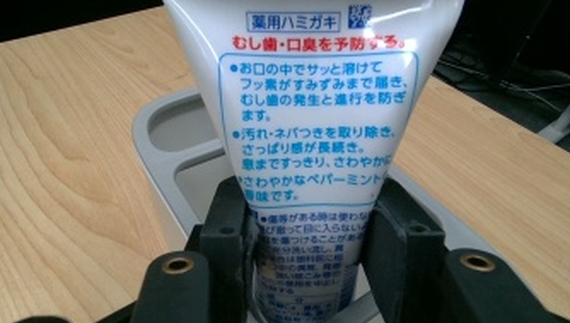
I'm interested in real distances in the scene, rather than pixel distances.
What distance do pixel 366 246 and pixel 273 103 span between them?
0.142 feet

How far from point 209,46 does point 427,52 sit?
40 millimetres

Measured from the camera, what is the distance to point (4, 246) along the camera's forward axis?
0.734 feet

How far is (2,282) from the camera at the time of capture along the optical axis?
208mm

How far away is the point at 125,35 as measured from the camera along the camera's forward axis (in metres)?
0.43

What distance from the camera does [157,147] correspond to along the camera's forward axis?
146 millimetres

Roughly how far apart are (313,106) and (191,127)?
0.332ft

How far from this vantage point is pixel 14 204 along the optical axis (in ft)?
0.81

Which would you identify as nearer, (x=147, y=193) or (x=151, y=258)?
(x=151, y=258)

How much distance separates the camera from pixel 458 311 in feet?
0.20

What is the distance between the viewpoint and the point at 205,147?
140mm

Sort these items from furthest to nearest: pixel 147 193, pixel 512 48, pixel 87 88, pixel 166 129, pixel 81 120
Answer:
pixel 512 48
pixel 87 88
pixel 81 120
pixel 147 193
pixel 166 129

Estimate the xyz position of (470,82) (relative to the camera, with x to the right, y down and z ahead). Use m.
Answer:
(0.856, -0.362, 1.744)

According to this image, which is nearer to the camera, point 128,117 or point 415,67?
point 415,67

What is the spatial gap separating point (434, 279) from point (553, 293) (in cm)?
22.6

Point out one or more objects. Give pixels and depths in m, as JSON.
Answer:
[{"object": "white toothpaste tube", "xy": [316, 99], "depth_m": 0.071}, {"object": "holder", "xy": [173, 142], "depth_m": 0.155}]

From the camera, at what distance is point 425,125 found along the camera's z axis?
1.153 ft

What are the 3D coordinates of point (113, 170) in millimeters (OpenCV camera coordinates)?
(-131, 7, 278)
